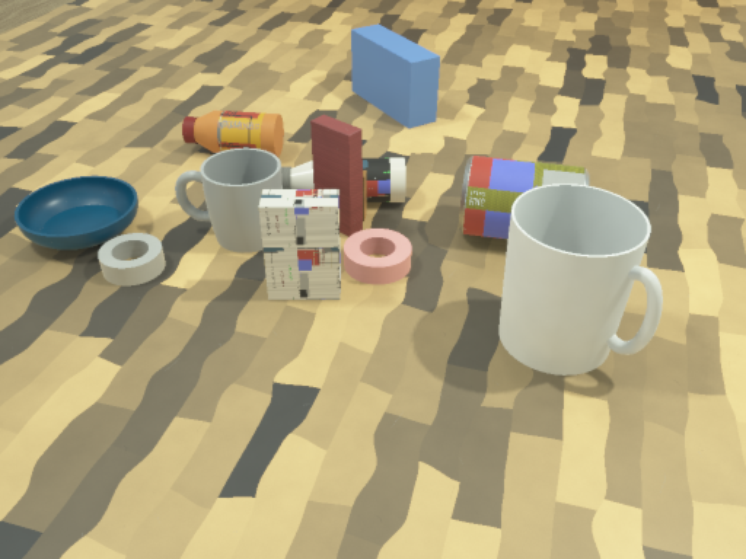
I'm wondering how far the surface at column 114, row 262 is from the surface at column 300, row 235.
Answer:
approx. 17.4 cm
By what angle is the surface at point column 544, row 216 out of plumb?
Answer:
approx. 2°
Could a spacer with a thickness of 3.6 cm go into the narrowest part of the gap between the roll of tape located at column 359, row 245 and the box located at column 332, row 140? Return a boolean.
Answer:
false
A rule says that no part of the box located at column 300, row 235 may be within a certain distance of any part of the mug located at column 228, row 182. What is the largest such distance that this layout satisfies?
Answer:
approx. 4.4 cm
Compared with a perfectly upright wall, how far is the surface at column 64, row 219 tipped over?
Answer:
approx. 89°
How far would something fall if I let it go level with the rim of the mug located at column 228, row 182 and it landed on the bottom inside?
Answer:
approx. 6.7 cm
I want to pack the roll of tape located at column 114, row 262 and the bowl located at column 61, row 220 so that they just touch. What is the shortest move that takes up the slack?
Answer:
approx. 0.7 cm
